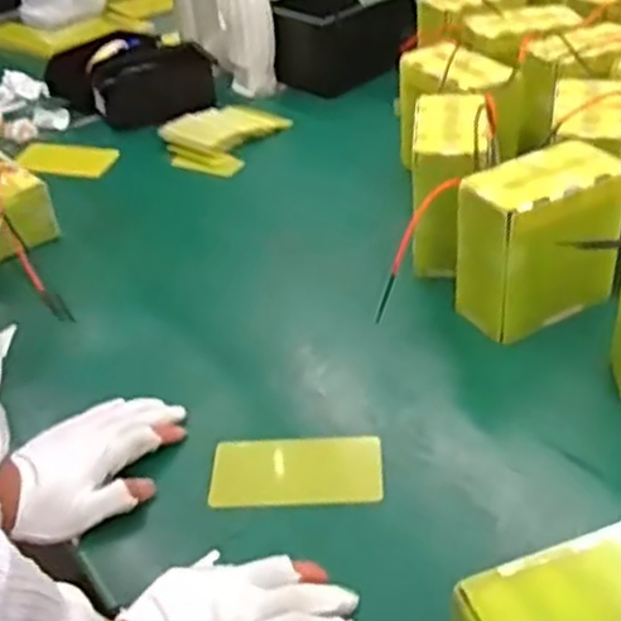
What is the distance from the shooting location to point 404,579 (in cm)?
56.8

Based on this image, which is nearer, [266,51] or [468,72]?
[468,72]

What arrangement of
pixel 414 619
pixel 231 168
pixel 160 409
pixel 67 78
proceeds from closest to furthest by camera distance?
pixel 414 619, pixel 160 409, pixel 231 168, pixel 67 78

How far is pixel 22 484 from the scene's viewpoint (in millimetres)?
625

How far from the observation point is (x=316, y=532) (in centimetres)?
61.4

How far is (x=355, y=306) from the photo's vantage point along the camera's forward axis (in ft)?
2.801

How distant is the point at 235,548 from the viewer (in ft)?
2.011

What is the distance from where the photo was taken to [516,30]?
3.441ft

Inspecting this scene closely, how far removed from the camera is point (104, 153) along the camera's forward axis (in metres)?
1.129

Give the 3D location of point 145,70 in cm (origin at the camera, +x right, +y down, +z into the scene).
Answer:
(-22.0, -32.1, 111.7)

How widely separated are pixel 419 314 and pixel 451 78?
28.2 centimetres

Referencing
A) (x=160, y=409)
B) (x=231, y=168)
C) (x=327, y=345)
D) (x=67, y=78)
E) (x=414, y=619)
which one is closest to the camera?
(x=414, y=619)

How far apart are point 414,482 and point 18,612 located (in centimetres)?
38.3

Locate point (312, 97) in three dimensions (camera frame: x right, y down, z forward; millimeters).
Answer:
(3, -322, 1260)

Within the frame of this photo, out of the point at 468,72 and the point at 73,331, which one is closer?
the point at 73,331

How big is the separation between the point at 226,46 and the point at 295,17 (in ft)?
0.446

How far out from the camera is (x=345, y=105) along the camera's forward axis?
1.244 metres

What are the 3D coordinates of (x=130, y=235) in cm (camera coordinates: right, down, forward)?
(-21.4, -9.0, 99.6)

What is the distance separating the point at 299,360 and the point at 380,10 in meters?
0.669

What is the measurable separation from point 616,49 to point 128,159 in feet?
2.065

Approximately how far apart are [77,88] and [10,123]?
4.41 inches

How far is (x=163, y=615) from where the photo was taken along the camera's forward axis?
1.722ft
